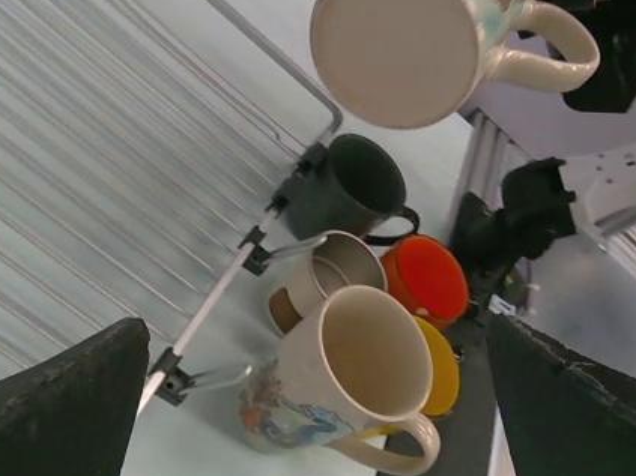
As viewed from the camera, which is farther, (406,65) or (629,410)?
(406,65)

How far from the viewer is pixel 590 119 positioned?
0.890m

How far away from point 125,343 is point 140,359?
0.037 ft

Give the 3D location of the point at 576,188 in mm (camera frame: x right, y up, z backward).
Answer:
(273, 52, -617)

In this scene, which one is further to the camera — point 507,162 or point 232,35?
point 507,162

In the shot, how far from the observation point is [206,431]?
43.5 cm

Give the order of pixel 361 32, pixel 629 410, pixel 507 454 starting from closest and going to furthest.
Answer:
pixel 629 410
pixel 361 32
pixel 507 454

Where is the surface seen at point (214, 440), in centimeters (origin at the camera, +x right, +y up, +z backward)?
(-7.8, -15.3, -43.6)

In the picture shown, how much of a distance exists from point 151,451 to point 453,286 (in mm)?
302

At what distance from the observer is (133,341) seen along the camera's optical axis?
5.51 inches

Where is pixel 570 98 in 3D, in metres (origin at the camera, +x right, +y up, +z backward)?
(0.206, 0.114, -0.481)

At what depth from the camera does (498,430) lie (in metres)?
0.606

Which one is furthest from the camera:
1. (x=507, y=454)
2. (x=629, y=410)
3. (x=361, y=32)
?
(x=507, y=454)

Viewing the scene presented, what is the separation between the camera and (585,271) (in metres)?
0.893

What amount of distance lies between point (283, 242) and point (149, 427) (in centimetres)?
22.2

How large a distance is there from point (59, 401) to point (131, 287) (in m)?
0.373

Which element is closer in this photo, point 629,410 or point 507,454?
point 629,410

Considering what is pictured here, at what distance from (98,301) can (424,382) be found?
0.809ft

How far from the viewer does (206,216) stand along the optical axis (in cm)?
53.1

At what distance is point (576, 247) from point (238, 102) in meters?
0.592

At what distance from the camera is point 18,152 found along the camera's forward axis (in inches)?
18.15

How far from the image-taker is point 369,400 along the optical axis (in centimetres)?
41.9

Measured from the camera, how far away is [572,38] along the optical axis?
312mm
